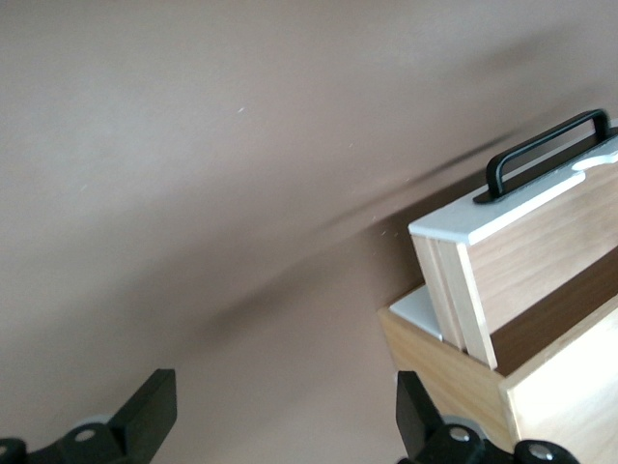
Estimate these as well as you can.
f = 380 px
To line up with the top drawer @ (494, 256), the gripper must shift right.
The horizontal and vertical correction to target the handle is 32.2 cm right and 16.8 cm up.
The camera sees the handle at a depth of 40.2 cm.
